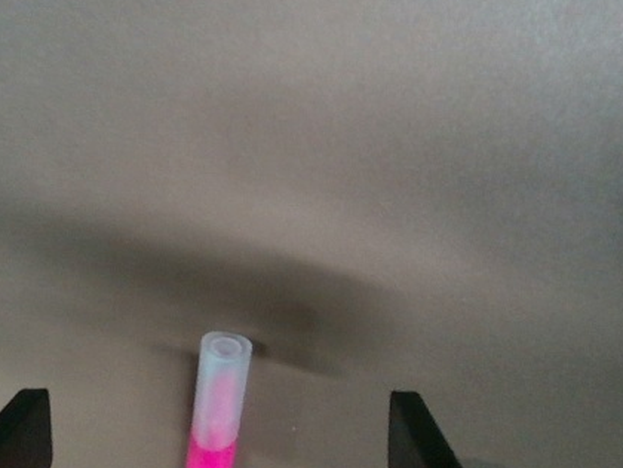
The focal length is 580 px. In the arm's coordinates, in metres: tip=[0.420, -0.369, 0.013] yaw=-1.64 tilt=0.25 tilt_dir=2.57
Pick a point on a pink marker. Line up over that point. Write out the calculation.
Pink marker: at (224, 351)
Spot straight below the gripper: (230, 390)
Offset right in the image ≈ -0.002 m
Offset up in the image ≈ 0.013 m
Image right, in the arm's axes = (cos(yaw), sin(yaw)) = (cos(-1.64), sin(-1.64)) = (-0.069, -0.998)
Image up, in the arm's axes = (-sin(yaw), cos(yaw)) = (0.998, -0.069)
Move = offset right · image right + offset up · image up = -0.002 · (-0.069, -0.998) + 0.013 · (0.998, -0.069) = (0.013, 0.001) m
Target = tip + move = (0.420, -0.369) + (0.013, 0.001) = (0.433, -0.368) m
Distance to move = √(0.013² + 0.001²) = 0.013 m
Lined up before the move (within 0.02 m)? 0.013 < 0.02, so yes
